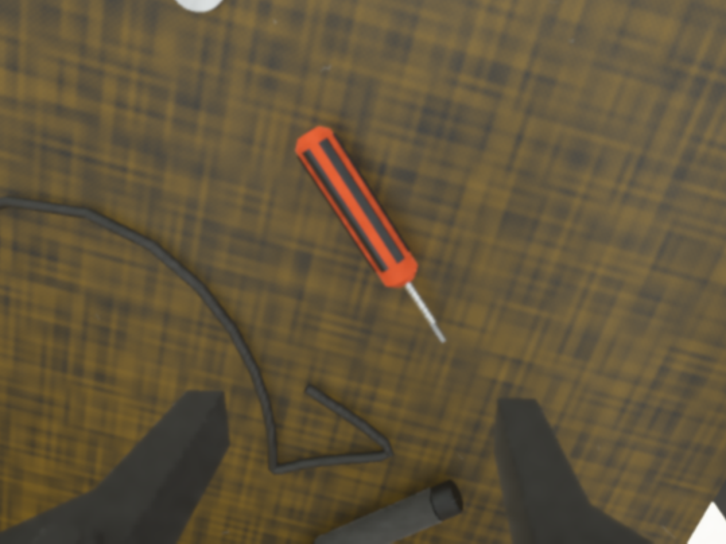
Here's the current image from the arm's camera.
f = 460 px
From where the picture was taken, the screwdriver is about 18 cm away.
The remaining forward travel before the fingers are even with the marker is 10 cm.
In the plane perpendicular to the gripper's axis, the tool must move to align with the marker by 0 cm to the right and 14 cm down.
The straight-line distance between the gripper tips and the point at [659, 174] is 16 cm.
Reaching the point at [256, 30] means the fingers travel 5 cm to the left, 8 cm up and 11 cm forward.
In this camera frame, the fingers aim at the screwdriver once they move up.
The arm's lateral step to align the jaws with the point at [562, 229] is 7 cm to the right.
